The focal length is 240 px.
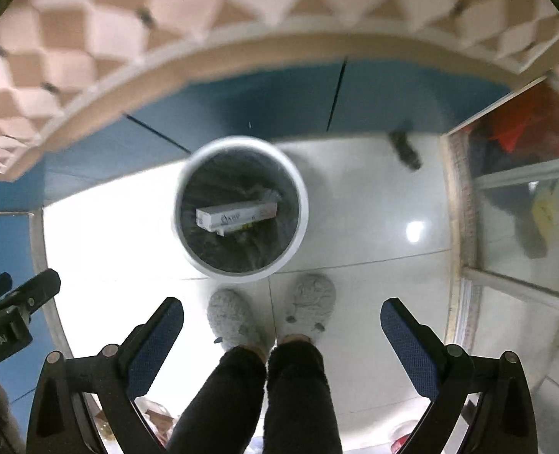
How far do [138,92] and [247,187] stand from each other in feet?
1.31

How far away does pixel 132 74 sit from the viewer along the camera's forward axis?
151 mm

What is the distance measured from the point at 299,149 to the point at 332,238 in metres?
0.26

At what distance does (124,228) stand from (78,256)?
1.073 ft

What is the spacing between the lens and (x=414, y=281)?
0.62m

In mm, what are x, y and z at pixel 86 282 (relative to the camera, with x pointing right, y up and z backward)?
(-785, -221, -709)

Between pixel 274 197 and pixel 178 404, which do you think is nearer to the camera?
pixel 274 197

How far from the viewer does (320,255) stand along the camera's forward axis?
25.00 inches

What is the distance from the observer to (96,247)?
2.292ft

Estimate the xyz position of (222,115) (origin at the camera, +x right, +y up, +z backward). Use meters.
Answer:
(-0.103, 0.203, -0.389)

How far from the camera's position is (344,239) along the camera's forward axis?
2.065 feet

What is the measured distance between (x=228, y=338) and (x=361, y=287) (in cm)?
39.7

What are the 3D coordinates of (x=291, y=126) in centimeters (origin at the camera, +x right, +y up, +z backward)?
(2.6, 22.6, -50.0)

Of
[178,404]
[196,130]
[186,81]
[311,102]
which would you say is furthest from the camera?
[178,404]

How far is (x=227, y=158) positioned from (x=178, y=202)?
0.12 meters

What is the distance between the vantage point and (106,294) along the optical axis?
699 mm

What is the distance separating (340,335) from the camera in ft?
2.07

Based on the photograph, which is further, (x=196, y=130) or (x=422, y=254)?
(x=422, y=254)

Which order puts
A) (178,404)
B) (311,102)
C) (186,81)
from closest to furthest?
1. (186,81)
2. (311,102)
3. (178,404)

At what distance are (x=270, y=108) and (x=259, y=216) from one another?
238 mm

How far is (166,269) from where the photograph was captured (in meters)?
0.67

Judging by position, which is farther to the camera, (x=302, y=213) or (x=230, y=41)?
(x=302, y=213)

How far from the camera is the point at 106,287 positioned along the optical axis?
2.291 feet
